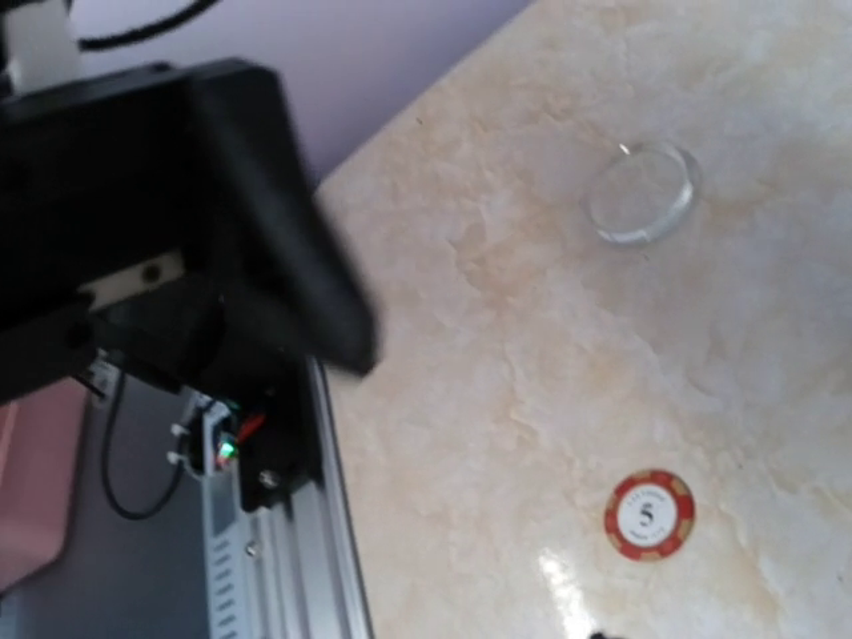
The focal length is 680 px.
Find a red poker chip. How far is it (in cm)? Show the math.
Location: (648, 518)
Edge pixels: (650, 470), (650, 561)
Apparent size = 561 - 470 = 91 px
Physical size ≈ 3.9 cm
Distance = focal length * physical size / apparent size = 680 * 3.9 / 91 = 29.1 cm
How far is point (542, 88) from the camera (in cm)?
45.3
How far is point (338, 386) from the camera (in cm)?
44.6
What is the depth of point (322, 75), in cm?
55.1
